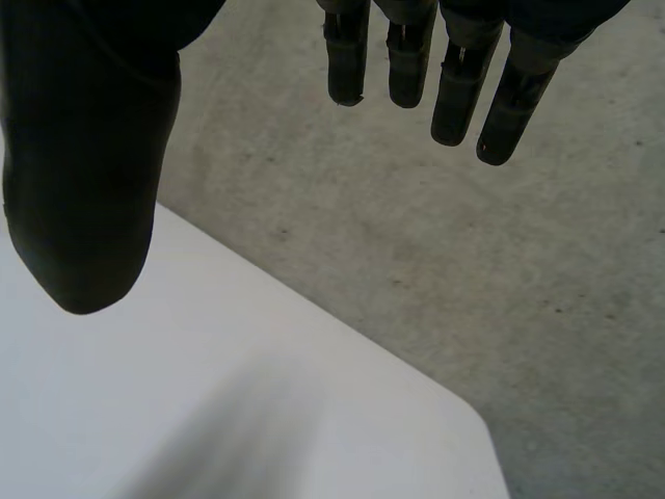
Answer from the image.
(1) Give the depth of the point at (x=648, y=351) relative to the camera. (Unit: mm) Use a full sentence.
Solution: From the lens, the point at (x=648, y=351) is about 620 millimetres away.
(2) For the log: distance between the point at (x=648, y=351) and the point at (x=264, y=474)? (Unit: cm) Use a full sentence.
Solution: The real-world distance between the point at (x=648, y=351) and the point at (x=264, y=474) is approximately 61.3 centimetres.
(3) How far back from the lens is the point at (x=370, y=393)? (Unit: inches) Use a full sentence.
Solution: From the lens, the point at (x=370, y=393) is about 21.1 inches away.
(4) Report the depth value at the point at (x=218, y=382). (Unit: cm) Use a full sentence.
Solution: From the lens, the point at (x=218, y=382) is about 41.7 centimetres away.
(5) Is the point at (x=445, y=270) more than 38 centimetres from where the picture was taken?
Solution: yes
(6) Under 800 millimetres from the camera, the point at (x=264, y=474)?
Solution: yes
